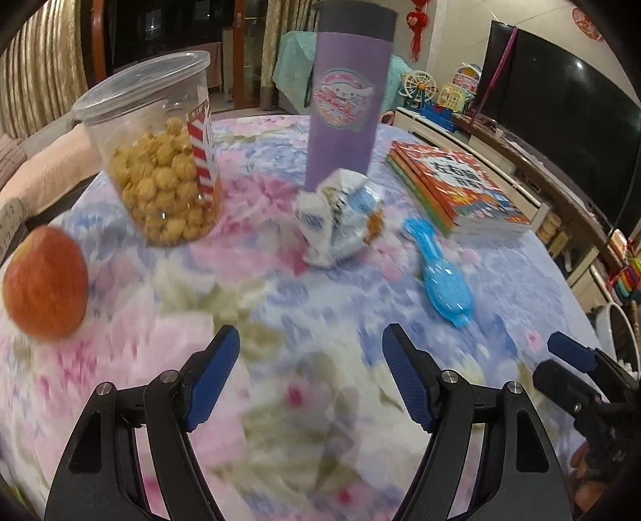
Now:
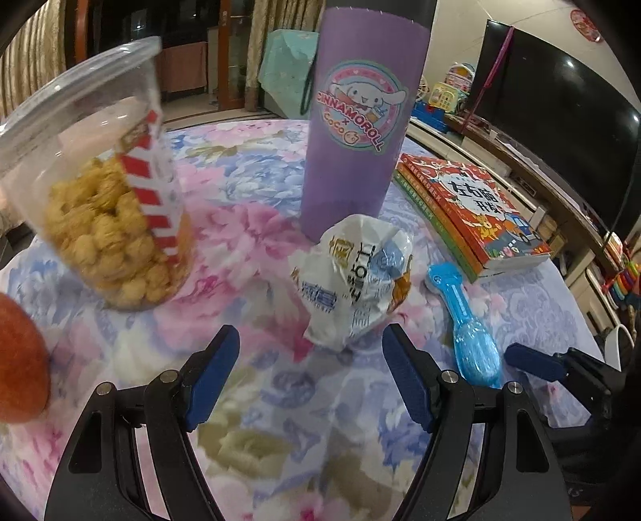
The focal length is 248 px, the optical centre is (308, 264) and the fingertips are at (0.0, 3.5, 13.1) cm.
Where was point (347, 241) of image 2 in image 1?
[332, 187]
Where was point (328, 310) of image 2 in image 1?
[318, 230]
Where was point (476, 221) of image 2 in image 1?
[451, 190]
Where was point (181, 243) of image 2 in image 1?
[215, 195]
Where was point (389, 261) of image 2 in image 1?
[362, 201]
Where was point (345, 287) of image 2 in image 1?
[330, 214]
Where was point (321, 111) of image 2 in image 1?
[316, 103]
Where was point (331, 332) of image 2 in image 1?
[321, 250]
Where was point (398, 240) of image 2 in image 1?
[370, 187]
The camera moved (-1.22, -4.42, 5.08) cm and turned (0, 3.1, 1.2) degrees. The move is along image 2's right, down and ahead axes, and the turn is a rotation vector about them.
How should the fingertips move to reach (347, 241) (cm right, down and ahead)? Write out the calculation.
Match in image 1: (332, 187)
Lens distortion: too large to triangulate
Depth ≈ 11.8 cm
Right of the camera = (x - centre x) * depth / focal length = (347 - 308) * 11.8 / 248 = 1.9 cm
Down from the camera = (y - centre y) * depth / focal length = (241 - 264) * 11.8 / 248 = -1.1 cm
Offset = (right, down, depth) - fingertips = (1.9, -1.1, 11.8) - (0.0, 3.5, 13.1) = (1.9, -4.6, -1.3) cm
Between the fingers? no
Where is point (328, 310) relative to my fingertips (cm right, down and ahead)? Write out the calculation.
Match in image 1: (318, 230)
Lens distortion: small
Corrected for the turn = (318, 230) rotated by (0, -3.1, -1.2) degrees = (304, 230)
Parallax in y = 230 - 310 = -80 px
Pixels from centre = 230 - 264 = -34 px
Depth = (focal length * move down - pixels from centre * move ahead) / parallax = (248 * (-4.42) - (-34) * 5.08) / (-80) = (-1096.16 - (-172.72)) / (-80) = -923.44 / (-80) = 11.5 cm
Right of the camera = (x - centre x) * depth / focal length = (328 - 308) * 11.5 / 248 = 0.9 cm
Down from the camera = (y - centre y) * depth / focal length = (310 - 264) * 11.5 / 248 = 2.1 cm
Offset = (right, down, depth) - fingertips = (0.9, 2.1, 11.5) - (0.0, 3.5, 13.1) = (0.9, -1.4, -1.6) cm
Between the fingers? maybe
